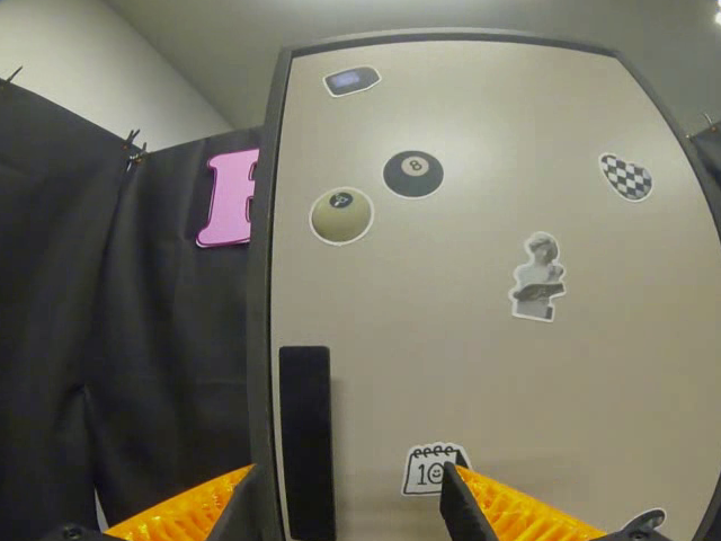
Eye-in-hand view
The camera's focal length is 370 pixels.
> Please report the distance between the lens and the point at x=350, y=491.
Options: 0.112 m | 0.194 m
0.194 m
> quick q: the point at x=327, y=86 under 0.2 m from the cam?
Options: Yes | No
No
